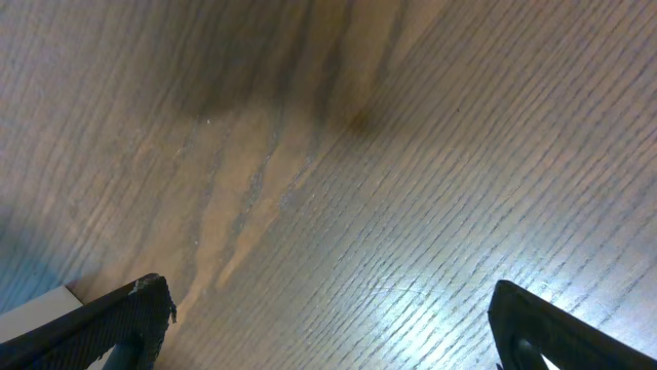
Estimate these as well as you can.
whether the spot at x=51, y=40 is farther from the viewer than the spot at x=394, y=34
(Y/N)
Y

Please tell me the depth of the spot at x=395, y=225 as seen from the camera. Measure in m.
0.171 m

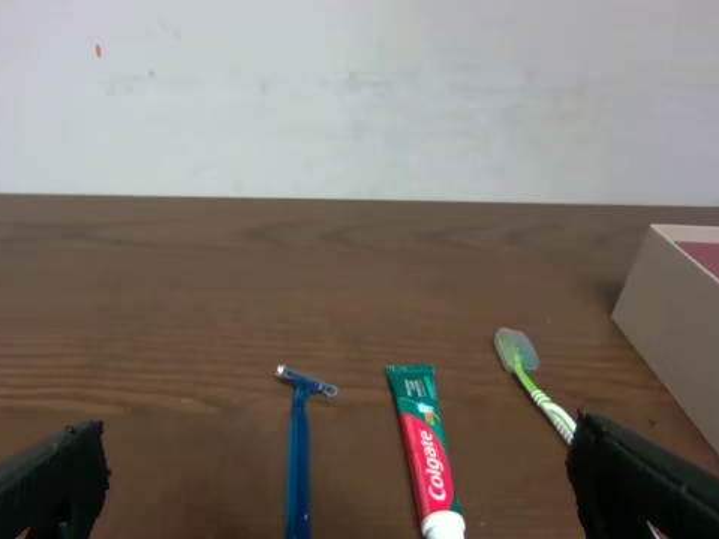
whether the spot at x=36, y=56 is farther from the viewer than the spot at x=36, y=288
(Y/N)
Y

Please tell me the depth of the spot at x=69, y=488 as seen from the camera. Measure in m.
0.079 m

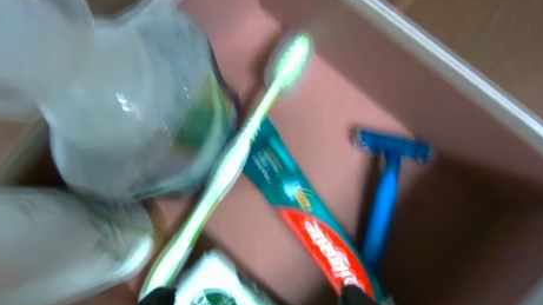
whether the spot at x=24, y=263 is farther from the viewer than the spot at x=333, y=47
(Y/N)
N

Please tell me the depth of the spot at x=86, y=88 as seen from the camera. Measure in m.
0.103 m

